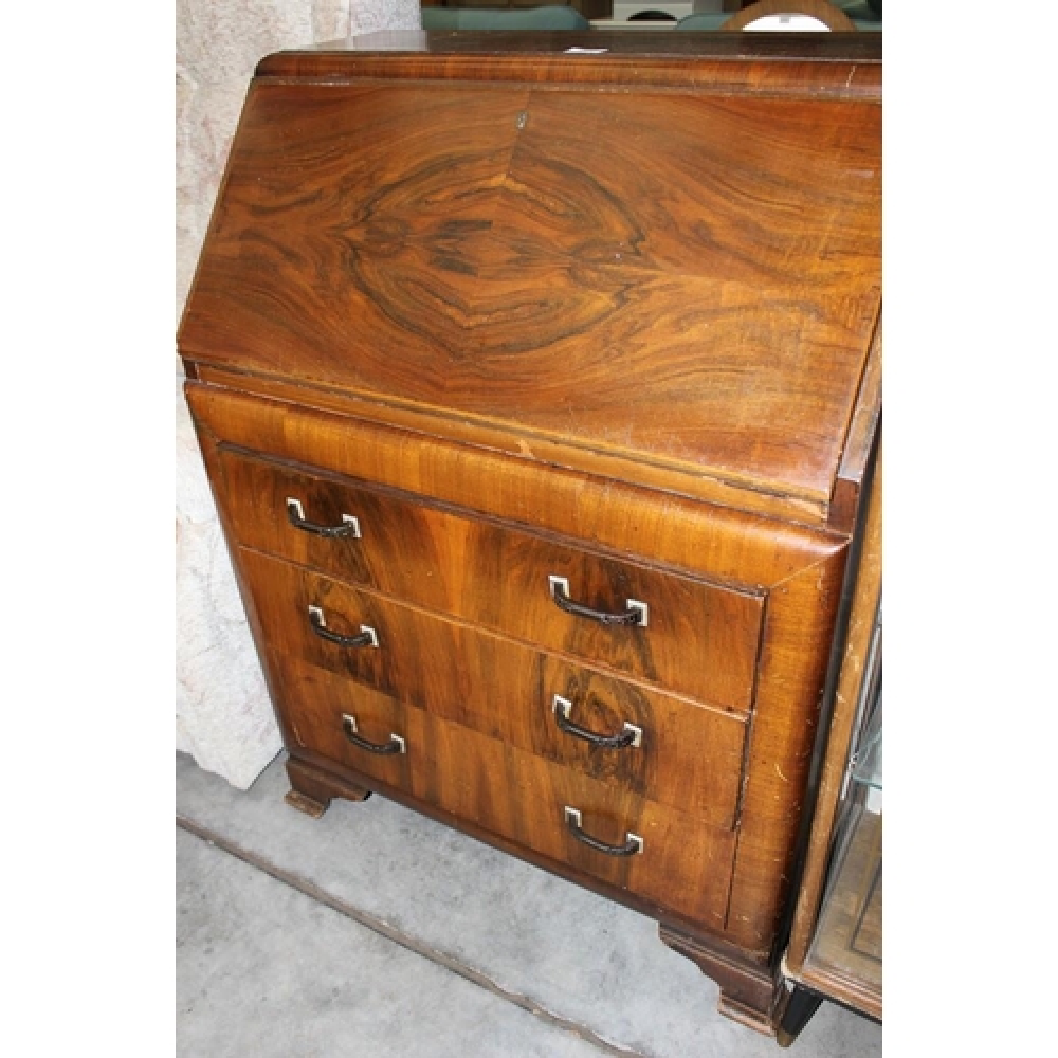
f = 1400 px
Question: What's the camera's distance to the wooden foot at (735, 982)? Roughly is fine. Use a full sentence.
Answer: The estimated depth of the wooden foot at (735, 982) from the camera is 164 cm.

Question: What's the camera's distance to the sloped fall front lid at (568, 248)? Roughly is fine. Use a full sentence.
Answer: The estimated depth of the sloped fall front lid at (568, 248) from the camera is 139 cm.

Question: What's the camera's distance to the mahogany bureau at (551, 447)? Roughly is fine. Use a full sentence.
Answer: The estimated depth of the mahogany bureau at (551, 447) from the camera is 136 cm.

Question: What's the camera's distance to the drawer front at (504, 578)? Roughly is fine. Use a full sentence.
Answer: The estimated depth of the drawer front at (504, 578) from the camera is 148 cm.

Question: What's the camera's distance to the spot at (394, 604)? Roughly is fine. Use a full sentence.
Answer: The estimated depth of the spot at (394, 604) from the camera is 160 cm.

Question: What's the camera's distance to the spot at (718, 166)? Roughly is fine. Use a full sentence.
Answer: The estimated depth of the spot at (718, 166) from the camera is 134 cm.

